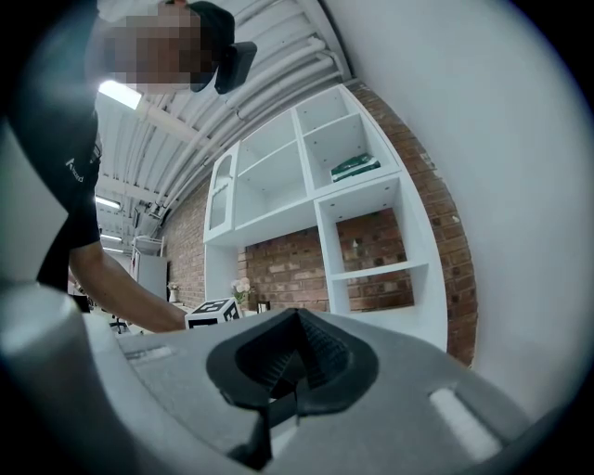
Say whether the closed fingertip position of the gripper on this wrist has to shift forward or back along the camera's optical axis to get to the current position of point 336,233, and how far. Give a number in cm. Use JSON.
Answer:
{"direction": "forward", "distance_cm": 51.8}

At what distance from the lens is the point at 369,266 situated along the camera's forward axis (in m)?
0.62

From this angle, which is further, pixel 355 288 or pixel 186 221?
pixel 186 221

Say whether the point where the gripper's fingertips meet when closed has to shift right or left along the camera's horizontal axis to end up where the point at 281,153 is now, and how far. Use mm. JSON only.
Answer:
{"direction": "left", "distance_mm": 73}

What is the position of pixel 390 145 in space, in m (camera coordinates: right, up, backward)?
(0.302, 0.297, -0.362)

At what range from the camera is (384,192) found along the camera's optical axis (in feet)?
1.38

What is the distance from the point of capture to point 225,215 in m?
0.71

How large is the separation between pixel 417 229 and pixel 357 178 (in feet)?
0.75

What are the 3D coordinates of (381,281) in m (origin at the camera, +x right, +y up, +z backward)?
(0.389, -0.212, -0.576)

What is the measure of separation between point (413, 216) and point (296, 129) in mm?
627

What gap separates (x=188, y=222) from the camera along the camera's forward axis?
182.1 cm

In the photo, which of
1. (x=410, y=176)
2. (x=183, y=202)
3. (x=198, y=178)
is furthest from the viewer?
(x=183, y=202)

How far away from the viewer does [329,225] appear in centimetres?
51.5

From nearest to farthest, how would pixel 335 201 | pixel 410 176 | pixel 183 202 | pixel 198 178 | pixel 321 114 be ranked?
pixel 335 201, pixel 410 176, pixel 321 114, pixel 198 178, pixel 183 202

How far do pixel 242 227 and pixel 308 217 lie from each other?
12.22 inches

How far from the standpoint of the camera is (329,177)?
0.73 metres

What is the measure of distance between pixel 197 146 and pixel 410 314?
238.7 cm

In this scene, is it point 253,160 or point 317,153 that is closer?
point 317,153

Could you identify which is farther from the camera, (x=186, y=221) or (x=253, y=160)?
(x=186, y=221)

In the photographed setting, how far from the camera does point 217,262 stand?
81.2cm

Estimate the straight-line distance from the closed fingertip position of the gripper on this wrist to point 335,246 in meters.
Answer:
0.45

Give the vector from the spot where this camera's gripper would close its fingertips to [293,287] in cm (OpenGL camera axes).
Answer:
(-1.7, -24.9, -68.8)

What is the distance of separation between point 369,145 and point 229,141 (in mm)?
1610

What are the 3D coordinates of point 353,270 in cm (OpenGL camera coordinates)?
(27.3, -17.2, -65.5)

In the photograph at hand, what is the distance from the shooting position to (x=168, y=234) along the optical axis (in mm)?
2423

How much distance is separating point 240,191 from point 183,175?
1.79m

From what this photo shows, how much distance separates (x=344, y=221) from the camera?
0.72 m
